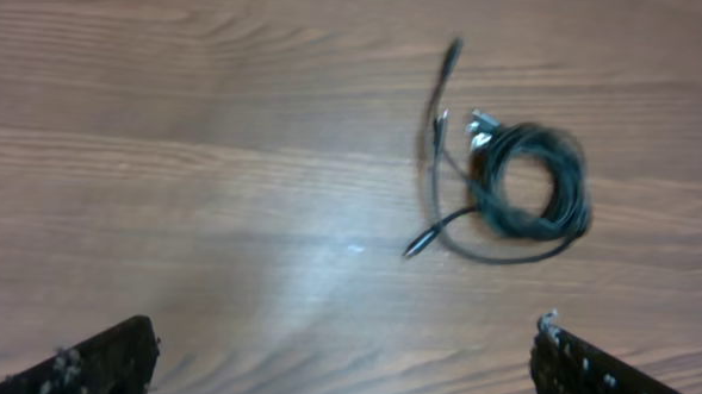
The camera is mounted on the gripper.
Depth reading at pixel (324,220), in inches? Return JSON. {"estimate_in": 13}
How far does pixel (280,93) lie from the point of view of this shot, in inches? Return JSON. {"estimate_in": 13}
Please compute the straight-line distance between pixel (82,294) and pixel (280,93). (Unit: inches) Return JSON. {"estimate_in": 9}
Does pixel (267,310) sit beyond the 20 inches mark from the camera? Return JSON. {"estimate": false}
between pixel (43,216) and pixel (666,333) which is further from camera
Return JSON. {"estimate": "pixel (666,333)"}
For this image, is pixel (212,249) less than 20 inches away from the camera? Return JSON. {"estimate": true}
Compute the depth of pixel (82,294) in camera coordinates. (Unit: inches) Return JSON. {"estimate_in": 11}
